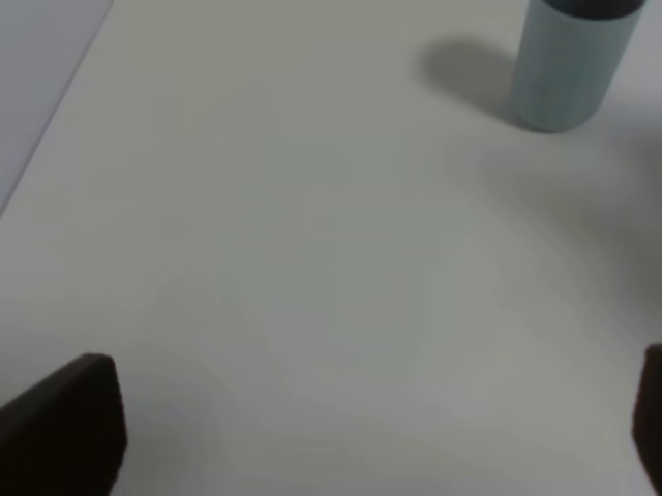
The distance from the camera to the point at (28, 67) is 45 cm.
Straight-line distance, the point at (335, 307) to the point at (167, 67): 26 cm.
The distance between the lens and the teal cup at (569, 62) is 37 cm.
The point at (249, 240) and the point at (214, 64) differ in depth, and the closer of them is the point at (249, 240).
Looking through the camera, the point at (573, 185) is about 40 cm away.
From the viewpoint of this photo, the point at (391, 205) is 40 cm away.
The point at (335, 307) sits 36 cm from the camera.
The 3D distance between the point at (214, 64) and the point at (249, 240) comes to 18 cm.
